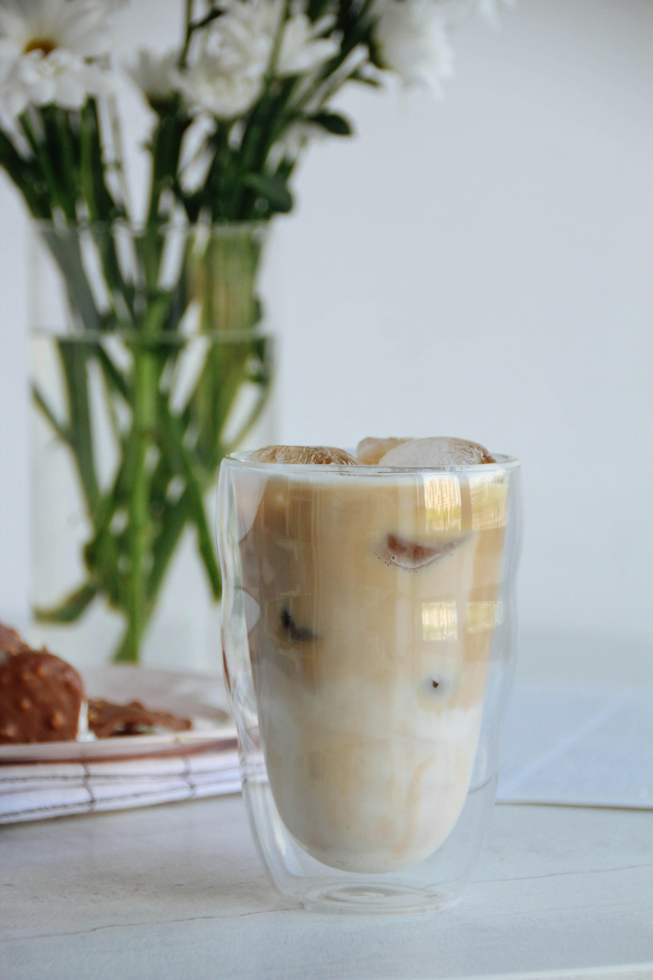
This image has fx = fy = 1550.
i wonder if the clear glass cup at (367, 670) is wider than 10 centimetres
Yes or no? No
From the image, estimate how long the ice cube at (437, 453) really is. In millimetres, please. Somewhere around 32 millimetres.
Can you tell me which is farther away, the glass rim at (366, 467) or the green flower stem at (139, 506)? I think the green flower stem.
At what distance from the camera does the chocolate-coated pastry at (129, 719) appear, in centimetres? It's 54.7 centimetres away.
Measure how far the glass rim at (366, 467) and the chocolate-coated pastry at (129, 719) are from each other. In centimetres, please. They're about 17.2 centimetres apart.
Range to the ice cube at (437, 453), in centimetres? Estimated at 43.9 centimetres.
